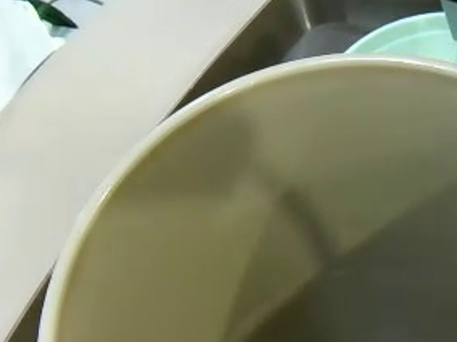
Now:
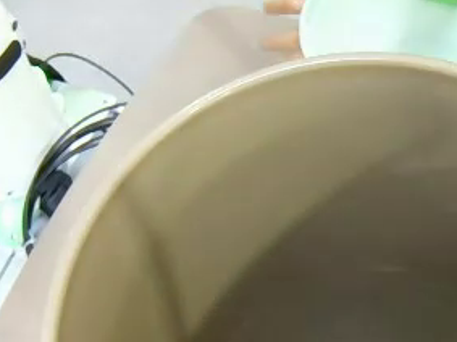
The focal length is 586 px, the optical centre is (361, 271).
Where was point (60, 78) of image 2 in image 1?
[70, 23]
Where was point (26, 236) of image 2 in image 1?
out of view
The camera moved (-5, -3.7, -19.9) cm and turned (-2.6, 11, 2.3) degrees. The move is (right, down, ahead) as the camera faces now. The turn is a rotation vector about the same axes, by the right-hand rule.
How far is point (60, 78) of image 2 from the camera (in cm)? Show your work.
In image 1: (70, 23)
Lens distortion: too large to triangulate
Depth by eye ≈ 70.6 cm
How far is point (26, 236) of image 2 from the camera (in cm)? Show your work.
In image 1: out of view, so can't triangulate
Depth by eye ≈ 59.0 cm
